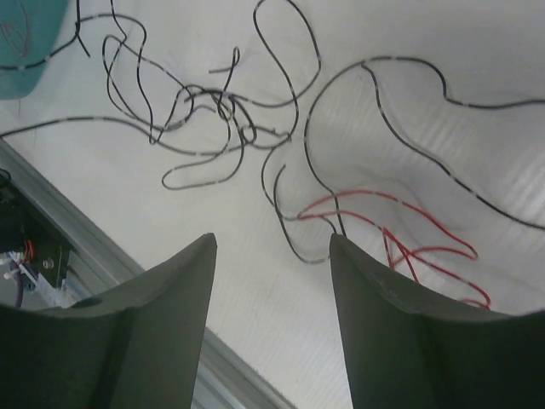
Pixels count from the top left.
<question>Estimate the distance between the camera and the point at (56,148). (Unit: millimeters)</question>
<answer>362 mm</answer>
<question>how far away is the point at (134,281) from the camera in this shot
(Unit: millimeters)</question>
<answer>93 mm</answer>
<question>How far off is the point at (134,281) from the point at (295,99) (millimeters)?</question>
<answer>160 mm</answer>
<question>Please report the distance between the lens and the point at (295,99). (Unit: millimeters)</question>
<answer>214 mm</answer>
